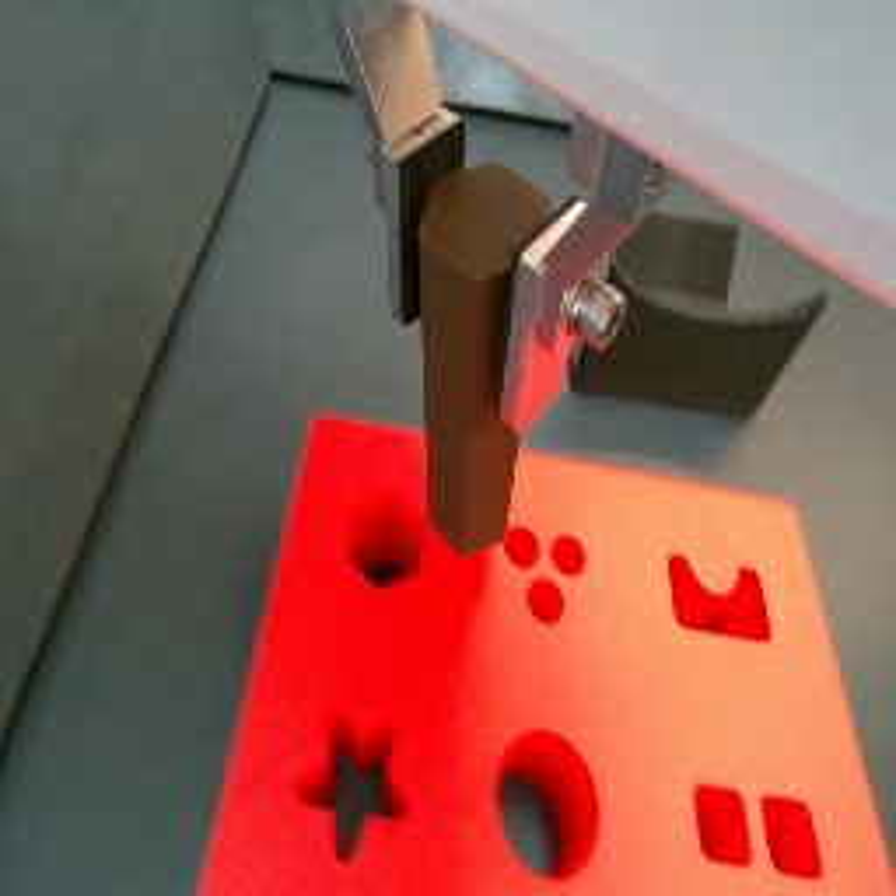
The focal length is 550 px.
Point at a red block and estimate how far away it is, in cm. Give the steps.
Position in the image: (652, 656)
Edges: (257, 658), (834, 658)
Apparent size = 834 - 257 = 577 px
Physical size: about 23.1 cm
Depth = focal length * physical size / apparent size = 550 * 23.1 / 577 = 22.0 cm
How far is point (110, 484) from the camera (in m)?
0.28
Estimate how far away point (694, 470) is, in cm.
32.5
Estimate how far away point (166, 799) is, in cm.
22.0
